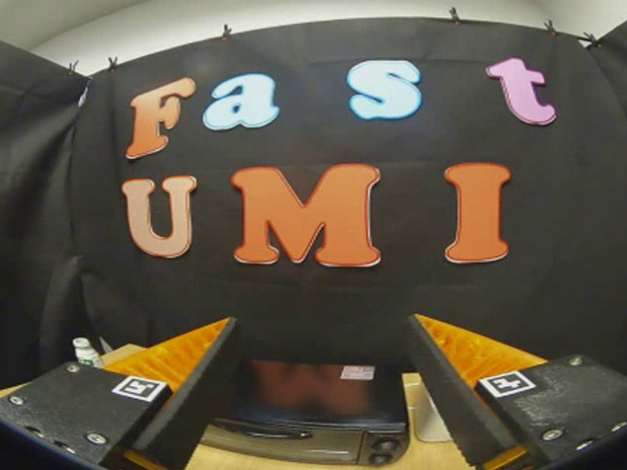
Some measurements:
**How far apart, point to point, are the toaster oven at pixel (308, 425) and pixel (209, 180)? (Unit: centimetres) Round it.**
I get 63 centimetres.

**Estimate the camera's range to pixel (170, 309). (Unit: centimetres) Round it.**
Roughly 81 centimetres.

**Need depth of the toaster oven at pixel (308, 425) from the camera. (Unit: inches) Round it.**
About 14 inches from the camera.

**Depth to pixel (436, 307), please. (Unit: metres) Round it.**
Close to 0.66 metres.

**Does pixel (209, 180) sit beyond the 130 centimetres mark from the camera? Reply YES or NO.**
NO

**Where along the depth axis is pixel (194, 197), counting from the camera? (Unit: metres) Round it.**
Maybe 0.76 metres.

